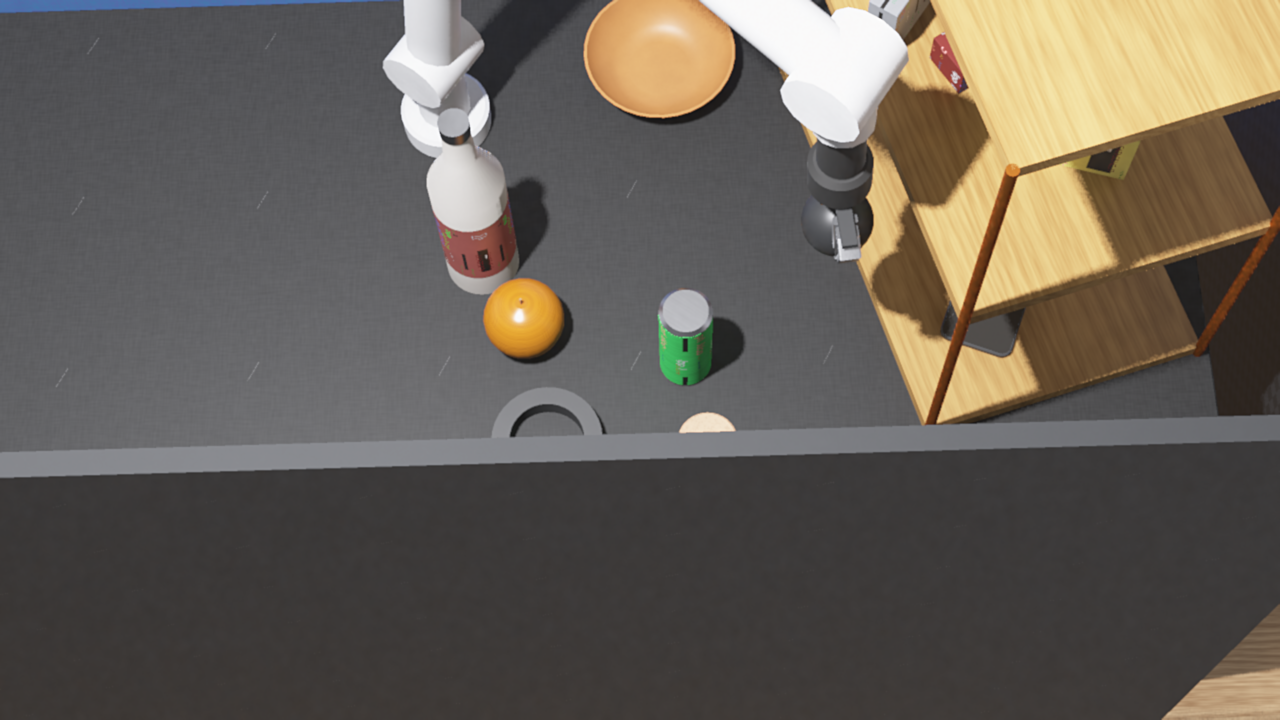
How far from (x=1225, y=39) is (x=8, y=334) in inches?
49.90

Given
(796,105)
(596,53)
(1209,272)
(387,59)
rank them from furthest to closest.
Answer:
(1209,272) → (596,53) → (387,59) → (796,105)

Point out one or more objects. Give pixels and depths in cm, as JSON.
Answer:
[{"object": "can", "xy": [685, 336], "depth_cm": 195.4}, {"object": "bowl", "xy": [658, 55], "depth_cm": 222.1}]

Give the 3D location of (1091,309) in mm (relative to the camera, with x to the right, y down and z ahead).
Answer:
(467, -52, 2082)

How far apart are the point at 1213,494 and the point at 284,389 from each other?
37.80 inches

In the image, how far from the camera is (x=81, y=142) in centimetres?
219.9

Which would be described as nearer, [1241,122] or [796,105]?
[796,105]

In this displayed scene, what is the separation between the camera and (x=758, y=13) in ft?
5.15

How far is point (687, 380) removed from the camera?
6.754 ft

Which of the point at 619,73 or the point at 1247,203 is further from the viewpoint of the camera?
the point at 619,73

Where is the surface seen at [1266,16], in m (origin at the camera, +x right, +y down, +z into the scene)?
(0.486, -0.266, 1.559)

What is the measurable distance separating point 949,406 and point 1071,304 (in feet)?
0.57

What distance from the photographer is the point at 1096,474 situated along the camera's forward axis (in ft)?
5.06

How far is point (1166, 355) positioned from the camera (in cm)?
206.0

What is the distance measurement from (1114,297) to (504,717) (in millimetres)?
820

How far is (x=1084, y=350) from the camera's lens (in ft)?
6.77

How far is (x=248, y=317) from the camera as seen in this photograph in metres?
2.12

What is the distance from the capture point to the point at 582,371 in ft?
6.84
